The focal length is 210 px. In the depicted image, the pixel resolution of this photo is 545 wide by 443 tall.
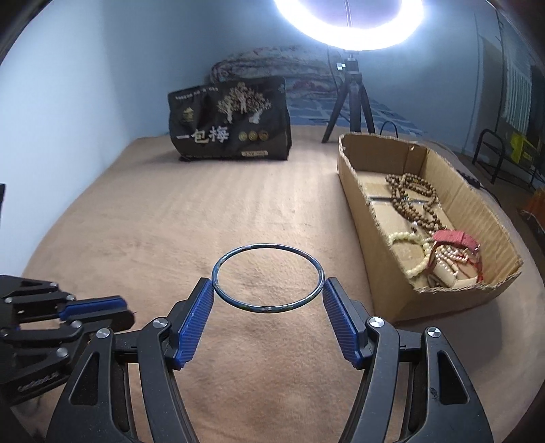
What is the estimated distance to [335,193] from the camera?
10.70 inches

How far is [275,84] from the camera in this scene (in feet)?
0.937

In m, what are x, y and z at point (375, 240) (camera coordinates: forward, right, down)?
(0.145, 0.082, 0.010)

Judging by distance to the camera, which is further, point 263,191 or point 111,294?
point 263,191

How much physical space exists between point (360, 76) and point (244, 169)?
270 millimetres

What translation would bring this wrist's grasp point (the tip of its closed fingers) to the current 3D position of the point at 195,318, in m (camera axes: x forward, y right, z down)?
(-0.044, -0.034, 0.005)

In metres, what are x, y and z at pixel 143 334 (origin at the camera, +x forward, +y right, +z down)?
(0.064, -0.049, 0.042)

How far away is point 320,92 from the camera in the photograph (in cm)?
91.7

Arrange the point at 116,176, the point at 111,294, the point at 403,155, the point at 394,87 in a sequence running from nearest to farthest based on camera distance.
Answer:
the point at 111,294, the point at 403,155, the point at 116,176, the point at 394,87

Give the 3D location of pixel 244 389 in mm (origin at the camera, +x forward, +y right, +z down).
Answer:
(114, -17, 114)

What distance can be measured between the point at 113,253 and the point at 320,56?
3.692 ft

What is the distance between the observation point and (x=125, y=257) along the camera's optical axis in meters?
0.210

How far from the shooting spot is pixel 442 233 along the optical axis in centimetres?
13.5

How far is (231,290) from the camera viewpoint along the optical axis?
0.577 ft

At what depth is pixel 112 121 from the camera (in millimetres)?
421

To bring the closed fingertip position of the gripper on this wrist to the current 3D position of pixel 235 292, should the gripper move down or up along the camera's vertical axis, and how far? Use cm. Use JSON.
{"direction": "down", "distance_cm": 2.0}

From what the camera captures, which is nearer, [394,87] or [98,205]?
[98,205]

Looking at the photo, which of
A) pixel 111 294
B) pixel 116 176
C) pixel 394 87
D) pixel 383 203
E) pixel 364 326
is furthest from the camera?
pixel 394 87

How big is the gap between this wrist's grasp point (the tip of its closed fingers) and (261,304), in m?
0.045

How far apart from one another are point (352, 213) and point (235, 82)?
280 millimetres

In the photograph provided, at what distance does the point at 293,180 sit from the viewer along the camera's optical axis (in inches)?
11.92

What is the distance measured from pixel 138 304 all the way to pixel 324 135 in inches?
17.71

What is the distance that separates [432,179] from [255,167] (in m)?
0.296

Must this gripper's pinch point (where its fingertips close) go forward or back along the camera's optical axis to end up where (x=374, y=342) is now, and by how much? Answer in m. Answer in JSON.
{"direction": "back", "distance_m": 0.064}

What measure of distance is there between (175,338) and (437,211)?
0.322m

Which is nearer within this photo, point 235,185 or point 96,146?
point 235,185

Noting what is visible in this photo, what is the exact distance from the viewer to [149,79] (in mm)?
517
